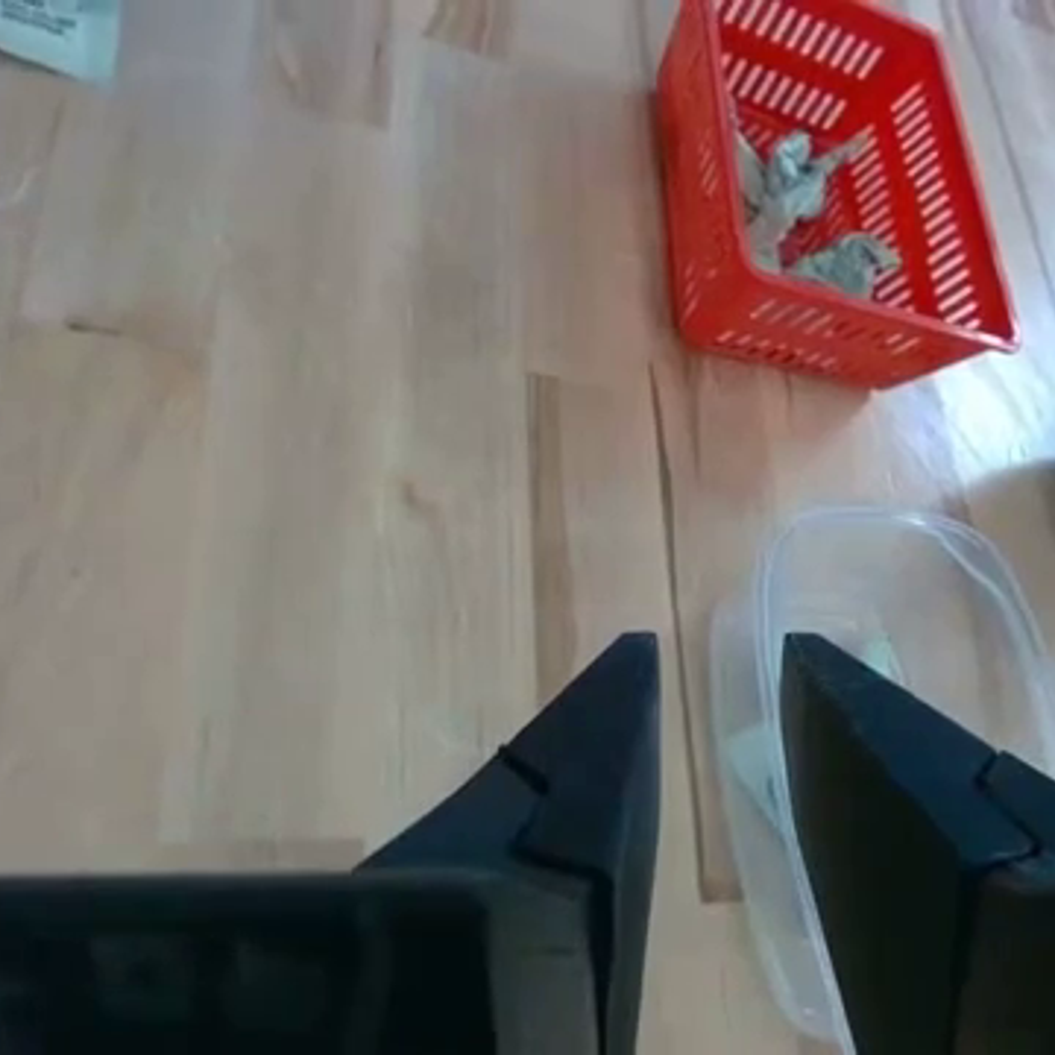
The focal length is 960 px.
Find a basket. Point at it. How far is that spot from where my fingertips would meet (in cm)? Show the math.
Where the fingertips would meet: pixel (744, 688), depth ≈ 10.9 cm
Basket: pixel (822, 68), depth ≈ 38.0 cm
Forward = object depth - fingertip depth = 38.0 - 10.9 = 27.1 cm
Right of the fingertips ≈ 5.8 cm
Down from the fingertips ≈ -20.0 cm
Total distance = √(forward² + right² + down²) = √(27.1² + 5.8² + (-20.0)²) = 34.2 cm
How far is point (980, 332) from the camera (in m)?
0.31
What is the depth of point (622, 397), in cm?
30.5
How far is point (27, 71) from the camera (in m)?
0.25
